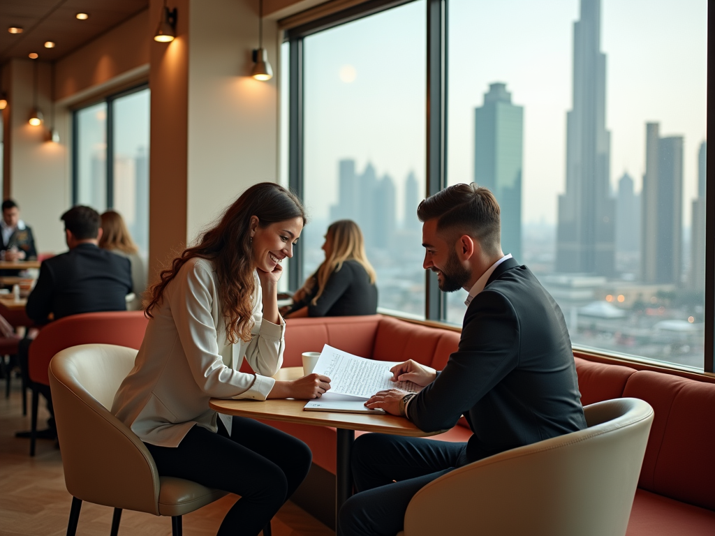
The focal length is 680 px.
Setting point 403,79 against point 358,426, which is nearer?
point 358,426

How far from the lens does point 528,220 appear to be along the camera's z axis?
12.4 feet

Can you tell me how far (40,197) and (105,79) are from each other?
254cm

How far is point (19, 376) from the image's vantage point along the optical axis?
6031 millimetres

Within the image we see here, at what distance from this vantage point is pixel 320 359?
2139mm

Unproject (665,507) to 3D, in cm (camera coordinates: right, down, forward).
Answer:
(97, 76, 215)

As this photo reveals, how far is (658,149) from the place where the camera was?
305cm

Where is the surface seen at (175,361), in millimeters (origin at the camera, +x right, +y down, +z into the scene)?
(-547, 283, 2045)

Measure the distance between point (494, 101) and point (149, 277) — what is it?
330 centimetres

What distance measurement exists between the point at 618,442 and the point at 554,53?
8.45ft

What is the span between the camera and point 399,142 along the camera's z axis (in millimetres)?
4738

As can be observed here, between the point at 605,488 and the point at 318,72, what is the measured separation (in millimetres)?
4522

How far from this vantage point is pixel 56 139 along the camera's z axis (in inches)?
368

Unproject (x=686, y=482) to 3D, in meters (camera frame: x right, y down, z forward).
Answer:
(1.06, 0.69, 2.20)

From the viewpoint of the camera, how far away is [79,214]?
3.91 m

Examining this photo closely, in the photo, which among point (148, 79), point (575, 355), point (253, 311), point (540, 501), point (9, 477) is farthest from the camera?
point (148, 79)

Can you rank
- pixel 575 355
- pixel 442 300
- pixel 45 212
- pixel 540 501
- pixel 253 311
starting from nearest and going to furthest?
pixel 540 501, pixel 253 311, pixel 575 355, pixel 442 300, pixel 45 212

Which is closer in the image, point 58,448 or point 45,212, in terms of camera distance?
point 58,448

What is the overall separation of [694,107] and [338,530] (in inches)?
89.8

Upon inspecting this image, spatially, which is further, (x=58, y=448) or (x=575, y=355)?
(x=58, y=448)

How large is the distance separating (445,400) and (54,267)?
117 inches

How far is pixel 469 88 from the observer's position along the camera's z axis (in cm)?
416

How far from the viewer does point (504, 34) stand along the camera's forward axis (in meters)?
3.93
